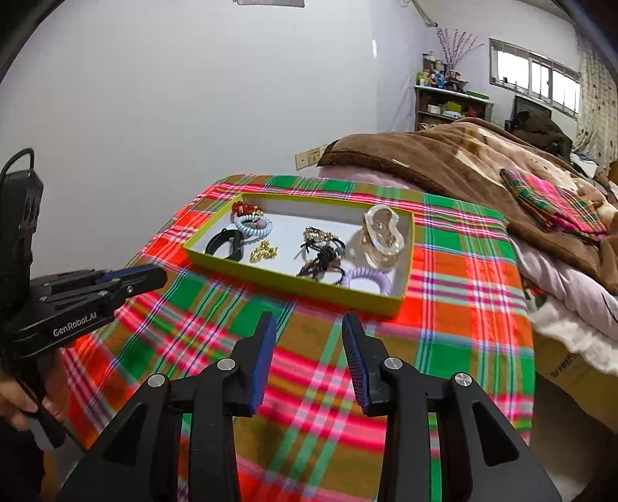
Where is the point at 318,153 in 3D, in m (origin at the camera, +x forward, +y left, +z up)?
(1.284, -0.061, 0.614)

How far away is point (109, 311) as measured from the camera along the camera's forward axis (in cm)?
10.2

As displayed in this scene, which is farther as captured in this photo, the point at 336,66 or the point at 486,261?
the point at 336,66

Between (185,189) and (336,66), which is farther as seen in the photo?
(336,66)

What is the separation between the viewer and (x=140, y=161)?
67.4cm

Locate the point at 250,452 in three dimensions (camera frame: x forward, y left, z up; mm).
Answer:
(136, 44, -151)

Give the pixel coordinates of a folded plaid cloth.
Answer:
(552, 200)

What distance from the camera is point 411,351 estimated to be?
18.8cm

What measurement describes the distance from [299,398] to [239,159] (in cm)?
104.3

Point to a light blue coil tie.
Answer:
[253, 226]

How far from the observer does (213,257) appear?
0.866ft

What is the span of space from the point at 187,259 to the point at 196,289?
68 millimetres

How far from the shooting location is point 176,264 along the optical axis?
0.31 meters

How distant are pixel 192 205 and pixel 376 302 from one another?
16.19 inches

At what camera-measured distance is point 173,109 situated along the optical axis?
2.172 feet

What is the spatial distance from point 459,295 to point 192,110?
1.01 m

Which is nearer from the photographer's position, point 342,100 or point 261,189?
point 261,189

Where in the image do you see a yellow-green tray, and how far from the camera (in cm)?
[294,284], 23.7 cm

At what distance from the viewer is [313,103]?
3.568ft

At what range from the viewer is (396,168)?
1.481ft

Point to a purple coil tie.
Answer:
[367,280]

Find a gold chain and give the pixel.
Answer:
(264, 251)

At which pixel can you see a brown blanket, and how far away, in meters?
(443, 154), 0.522 meters
